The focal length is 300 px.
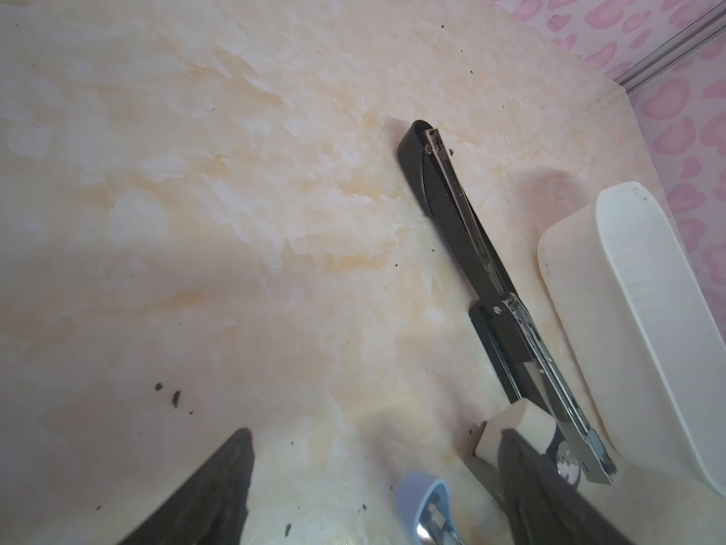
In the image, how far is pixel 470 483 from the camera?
0.198 metres

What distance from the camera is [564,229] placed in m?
0.270

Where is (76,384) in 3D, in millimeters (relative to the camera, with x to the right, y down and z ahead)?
(-116, 42, 127)

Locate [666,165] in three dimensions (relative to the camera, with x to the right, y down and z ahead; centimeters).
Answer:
(60.0, -19.8, 57.9)

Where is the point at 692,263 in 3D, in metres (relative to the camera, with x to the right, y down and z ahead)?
(0.622, -0.017, 0.552)

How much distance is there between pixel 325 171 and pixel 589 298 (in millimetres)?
236

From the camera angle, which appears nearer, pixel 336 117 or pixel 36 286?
pixel 36 286

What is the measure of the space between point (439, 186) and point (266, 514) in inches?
8.24

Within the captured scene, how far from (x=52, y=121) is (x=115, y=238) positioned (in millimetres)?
59

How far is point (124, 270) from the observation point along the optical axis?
0.144 meters

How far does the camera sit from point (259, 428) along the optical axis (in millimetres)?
152

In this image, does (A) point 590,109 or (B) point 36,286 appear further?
(A) point 590,109

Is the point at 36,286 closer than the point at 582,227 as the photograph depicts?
Yes

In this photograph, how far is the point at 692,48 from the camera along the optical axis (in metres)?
0.537

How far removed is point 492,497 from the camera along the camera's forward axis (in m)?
0.198

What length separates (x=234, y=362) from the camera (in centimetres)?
15.5

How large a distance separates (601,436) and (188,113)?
403 mm

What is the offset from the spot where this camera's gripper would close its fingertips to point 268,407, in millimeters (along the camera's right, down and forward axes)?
(-50, 13, 62)

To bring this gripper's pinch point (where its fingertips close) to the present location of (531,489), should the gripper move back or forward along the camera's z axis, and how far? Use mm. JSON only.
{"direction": "back", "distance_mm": 21}

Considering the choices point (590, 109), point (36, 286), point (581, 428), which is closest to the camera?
point (36, 286)

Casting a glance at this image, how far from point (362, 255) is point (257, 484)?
13.0 cm

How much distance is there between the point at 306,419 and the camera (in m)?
0.163

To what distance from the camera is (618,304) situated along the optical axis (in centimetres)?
23.1

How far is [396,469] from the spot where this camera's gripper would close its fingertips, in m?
0.102

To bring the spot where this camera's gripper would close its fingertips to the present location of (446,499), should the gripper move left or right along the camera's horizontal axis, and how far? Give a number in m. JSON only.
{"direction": "right", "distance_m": 0.039}

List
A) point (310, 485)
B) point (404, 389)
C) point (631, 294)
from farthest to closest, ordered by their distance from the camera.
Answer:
point (631, 294) > point (404, 389) > point (310, 485)

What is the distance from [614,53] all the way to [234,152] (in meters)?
0.739
